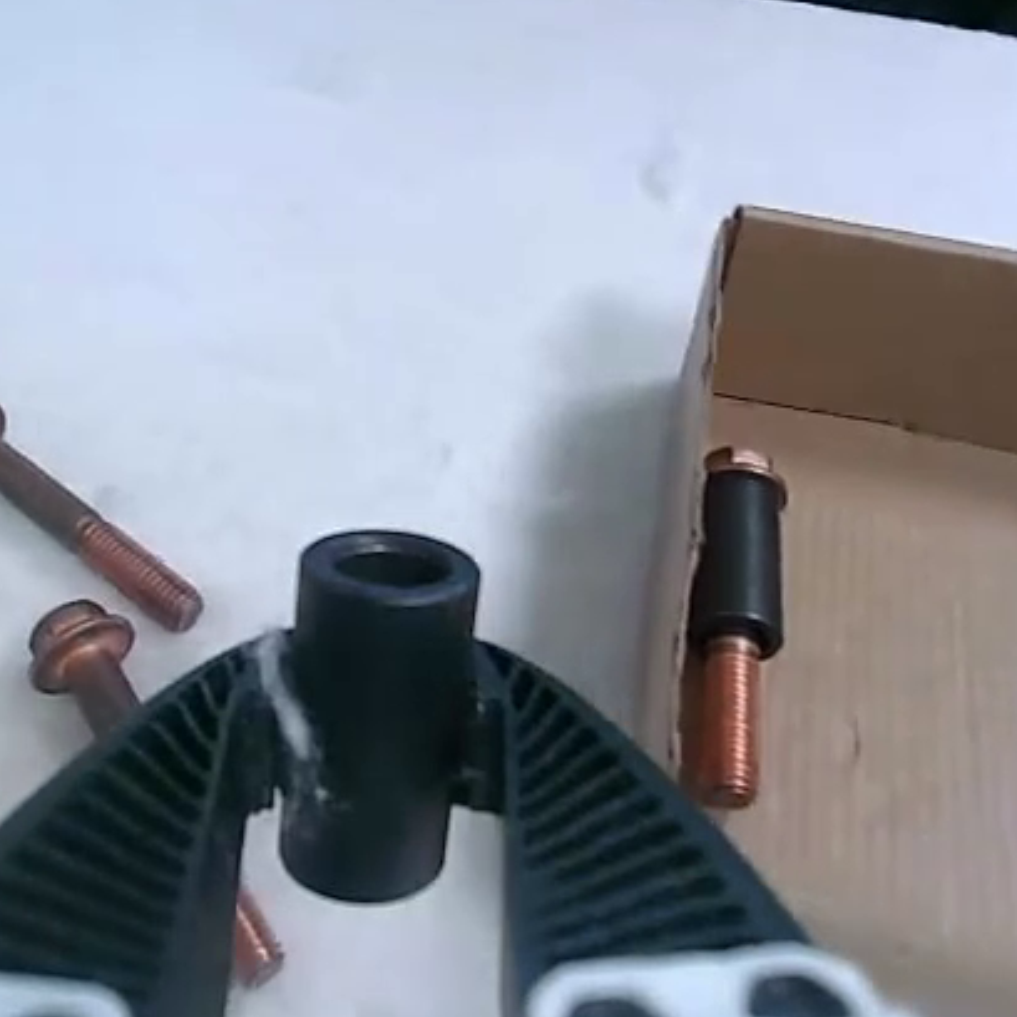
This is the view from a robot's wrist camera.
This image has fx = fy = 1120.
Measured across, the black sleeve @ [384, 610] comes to 22 millimetres.
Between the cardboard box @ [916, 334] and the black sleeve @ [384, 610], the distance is 196 millimetres.
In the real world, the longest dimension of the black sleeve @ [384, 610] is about 42 millimetres.
